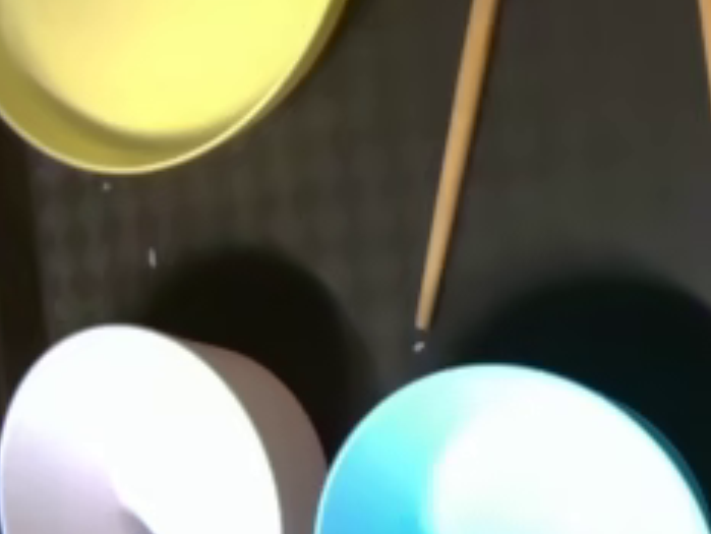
(1) Not the pixel distance, the real one: how far is the surface at <407, 135> from the surface at <141, 71>?
Solution: 110 mm
(2) Not the pixel distance, the real one: how far is the surface at <642, 144> from the surface at <169, 529>?
Solution: 222 mm
(3) Not the pixel distance, the real one: how far is the surface at <318, 233> from the surface at <355, 248>?
Solution: 15 mm
(4) Tell me how far into the scene the surface at <642, 144> sits, measured from the camera.
Solution: 282 mm
(5) Checking: how far is the surface at <169, 529> from my camera right now?
Solution: 376 mm
(6) How far away from the viewer does the surface at <209, 498> sit?
Solution: 366 mm
